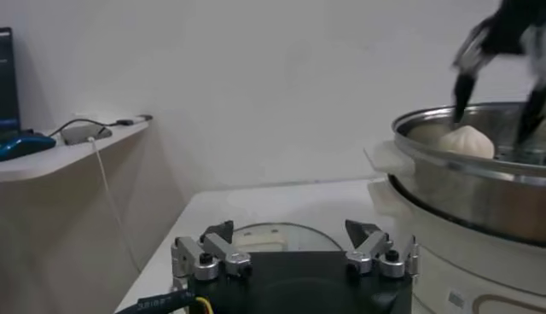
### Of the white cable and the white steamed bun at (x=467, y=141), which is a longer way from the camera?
That would be the white cable.

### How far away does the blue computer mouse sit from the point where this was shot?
About 477 mm.

